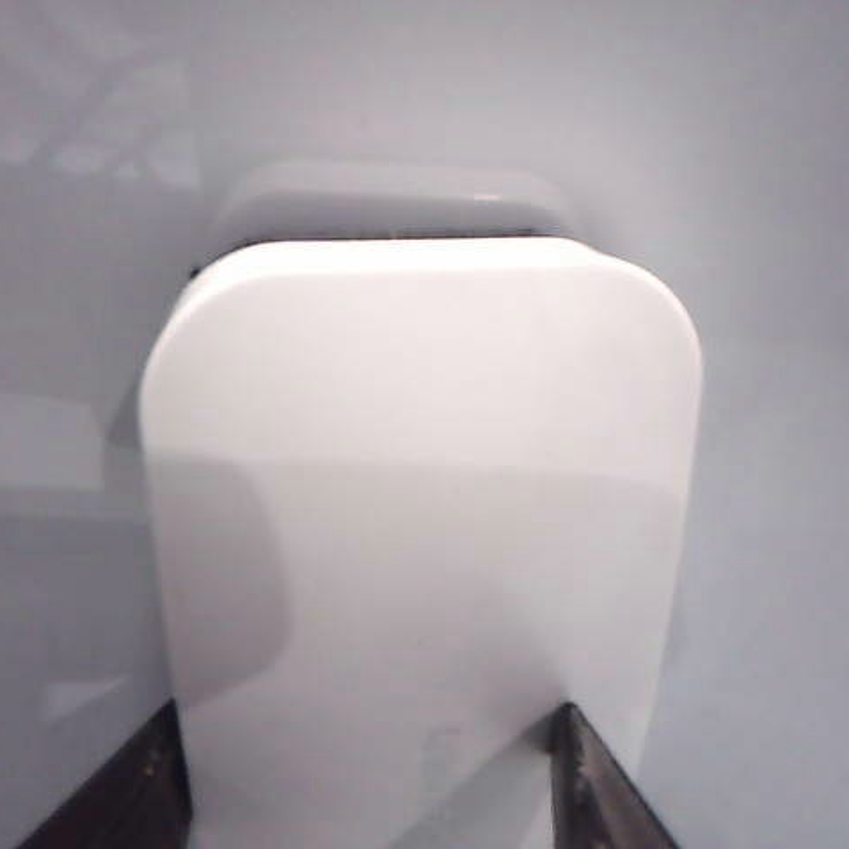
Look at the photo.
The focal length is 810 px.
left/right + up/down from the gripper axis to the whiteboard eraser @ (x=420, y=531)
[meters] right 0.005 m; up 0.022 m
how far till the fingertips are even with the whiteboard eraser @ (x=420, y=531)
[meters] about 0.011 m
